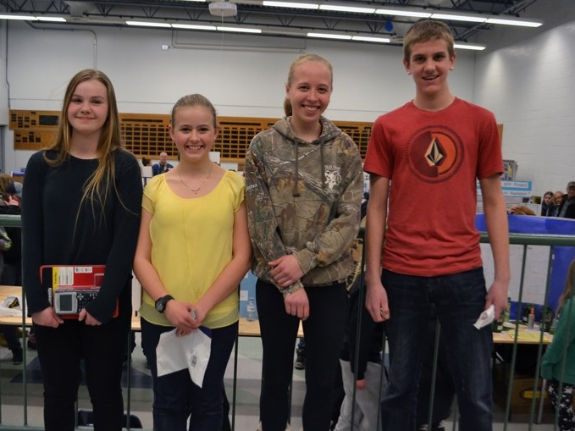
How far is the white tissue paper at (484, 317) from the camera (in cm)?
167.6
